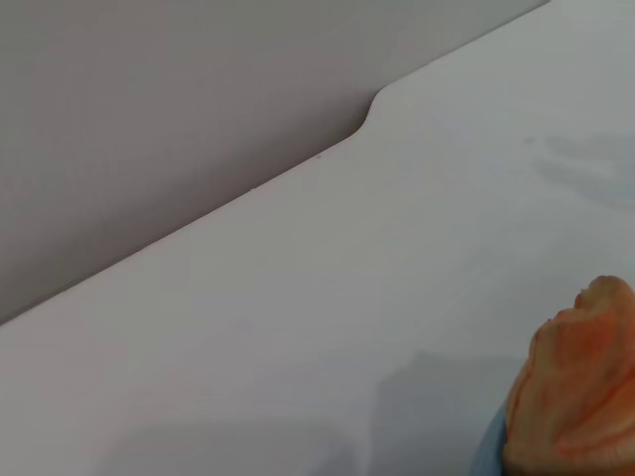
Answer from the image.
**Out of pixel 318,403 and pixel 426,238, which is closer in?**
pixel 318,403

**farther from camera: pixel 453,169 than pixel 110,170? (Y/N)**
Y

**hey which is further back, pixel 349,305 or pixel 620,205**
pixel 620,205

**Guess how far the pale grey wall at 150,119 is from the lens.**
12.0 inches

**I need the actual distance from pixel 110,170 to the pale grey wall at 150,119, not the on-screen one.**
1.3 inches

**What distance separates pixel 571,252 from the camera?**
13.3 inches

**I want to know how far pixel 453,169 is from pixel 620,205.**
3.9 inches

